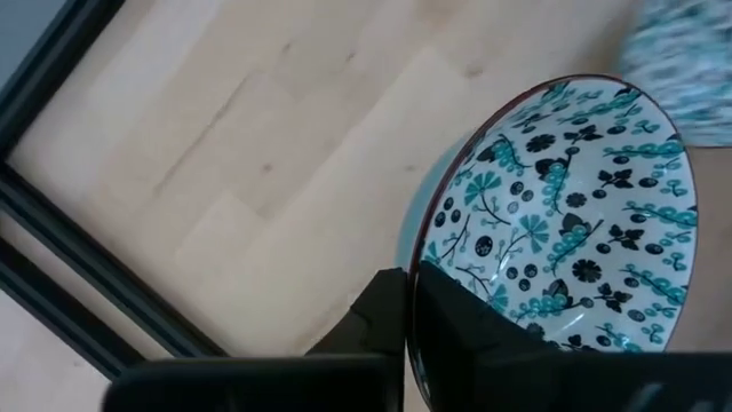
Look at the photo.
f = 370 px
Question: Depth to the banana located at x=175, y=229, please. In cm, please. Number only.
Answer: Not in frame.

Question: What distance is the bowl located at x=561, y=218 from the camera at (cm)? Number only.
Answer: 16.2

